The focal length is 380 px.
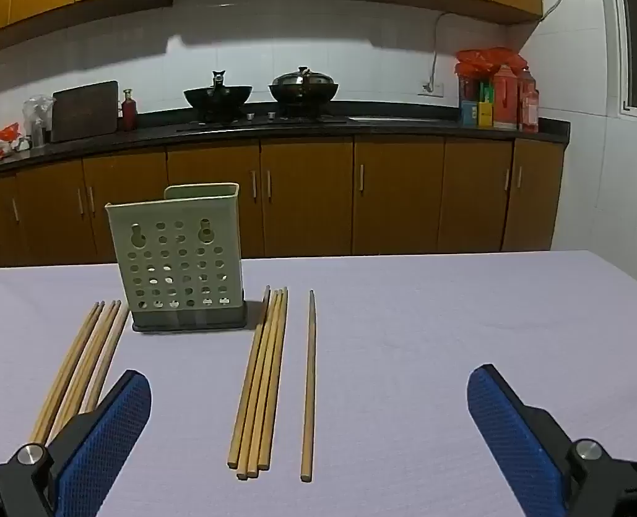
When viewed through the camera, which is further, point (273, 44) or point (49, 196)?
point (273, 44)

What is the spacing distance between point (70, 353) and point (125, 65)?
6.473 ft

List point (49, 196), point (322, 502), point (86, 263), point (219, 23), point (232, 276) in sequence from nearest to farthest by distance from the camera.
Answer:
point (322, 502), point (232, 276), point (49, 196), point (86, 263), point (219, 23)

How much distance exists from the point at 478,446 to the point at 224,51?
2.09 meters

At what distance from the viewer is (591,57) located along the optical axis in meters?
1.35

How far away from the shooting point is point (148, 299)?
1.237 feet

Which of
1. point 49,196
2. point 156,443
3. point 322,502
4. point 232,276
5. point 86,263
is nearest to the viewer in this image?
point 322,502

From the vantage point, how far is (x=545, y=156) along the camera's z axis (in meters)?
1.69

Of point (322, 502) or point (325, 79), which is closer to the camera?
point (322, 502)

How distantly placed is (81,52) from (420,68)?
1.97 m

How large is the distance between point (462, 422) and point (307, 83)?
161.2 centimetres

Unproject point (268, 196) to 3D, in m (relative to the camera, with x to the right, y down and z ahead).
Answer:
(-0.206, -0.255, 1.554)

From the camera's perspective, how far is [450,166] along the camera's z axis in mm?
1631

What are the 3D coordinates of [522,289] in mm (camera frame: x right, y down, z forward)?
(286, 43, 481)

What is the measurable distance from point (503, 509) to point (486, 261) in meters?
0.45

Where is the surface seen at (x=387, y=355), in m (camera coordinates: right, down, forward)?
(0.068, 0.094, 0.359)

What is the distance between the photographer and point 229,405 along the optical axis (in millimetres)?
292

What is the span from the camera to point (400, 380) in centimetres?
32.4

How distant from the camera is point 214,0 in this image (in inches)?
65.80

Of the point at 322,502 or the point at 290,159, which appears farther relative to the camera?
the point at 290,159

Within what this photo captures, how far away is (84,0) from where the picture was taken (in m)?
1.24

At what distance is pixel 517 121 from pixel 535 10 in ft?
2.37

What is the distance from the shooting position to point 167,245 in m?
0.36
